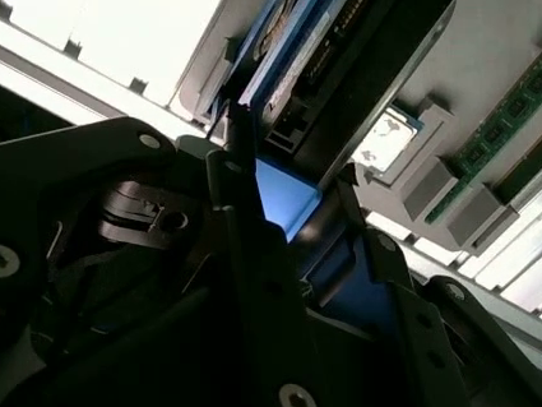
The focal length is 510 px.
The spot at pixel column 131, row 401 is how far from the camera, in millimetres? About 63 millimetres from the camera.
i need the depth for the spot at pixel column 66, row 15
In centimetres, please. That's 25.8 centimetres.
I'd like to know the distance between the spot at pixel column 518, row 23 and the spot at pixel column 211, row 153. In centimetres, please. That's roughly 21.6 centimetres.
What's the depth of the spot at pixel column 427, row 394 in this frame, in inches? I'd estimate 3.1 inches.
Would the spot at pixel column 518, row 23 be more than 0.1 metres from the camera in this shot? yes
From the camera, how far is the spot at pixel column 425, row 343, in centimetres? About 9.0 centimetres.
